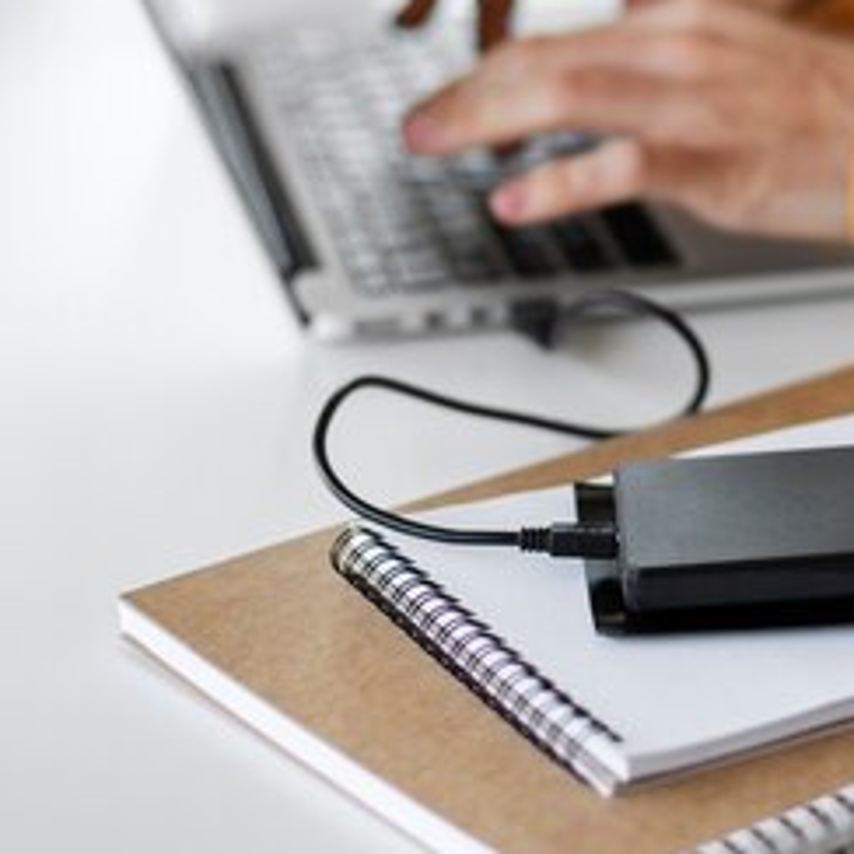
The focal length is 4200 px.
viewer distance to the spiral notebook at (782, 666): 98 cm.
depth to the laptop: 129 cm.
measured depth of the point at (267, 425): 112 cm.
range to the laptop keyboard: 127 cm.
point-to-point distance the laptop keyboard at (411, 190)–the black cable at (547, 337): 11 cm.
